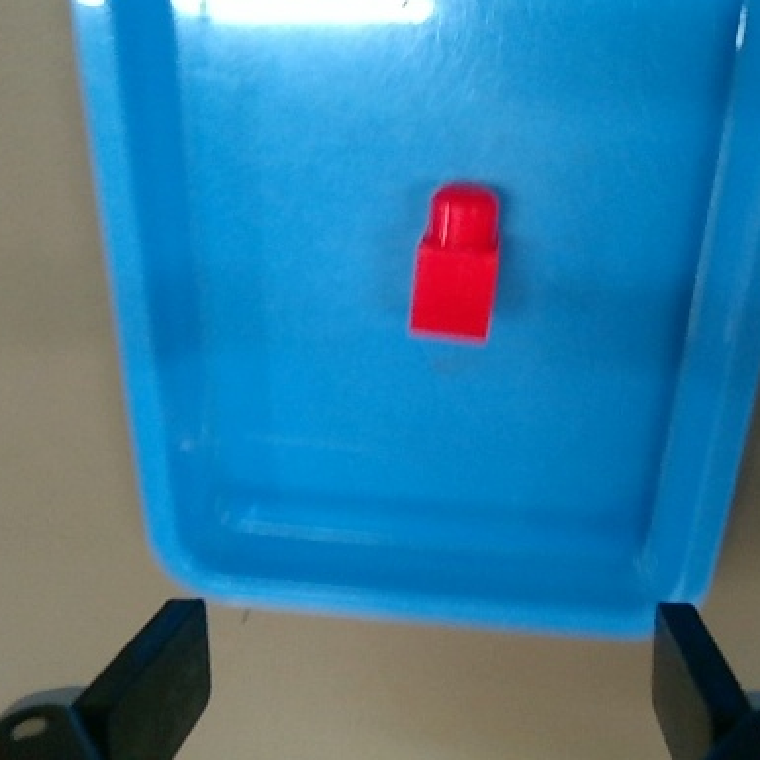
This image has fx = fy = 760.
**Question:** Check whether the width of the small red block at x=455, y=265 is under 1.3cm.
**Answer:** No.

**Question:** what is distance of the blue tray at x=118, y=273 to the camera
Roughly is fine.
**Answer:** 30cm.

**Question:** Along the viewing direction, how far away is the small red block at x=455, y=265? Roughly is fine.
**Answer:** 29cm.

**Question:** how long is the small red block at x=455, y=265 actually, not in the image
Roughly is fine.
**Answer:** 6cm.

